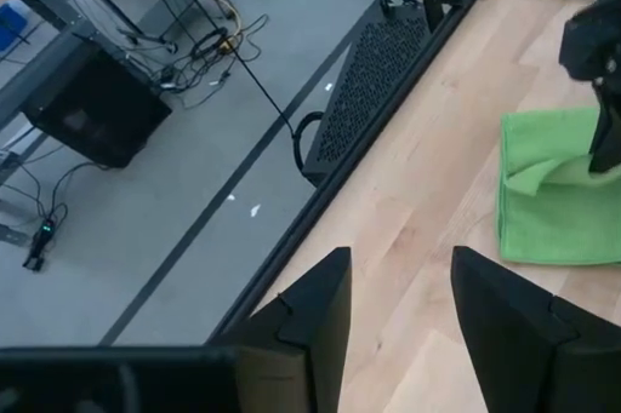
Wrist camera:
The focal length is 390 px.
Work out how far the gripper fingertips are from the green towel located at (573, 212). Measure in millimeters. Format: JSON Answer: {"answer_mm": 387}
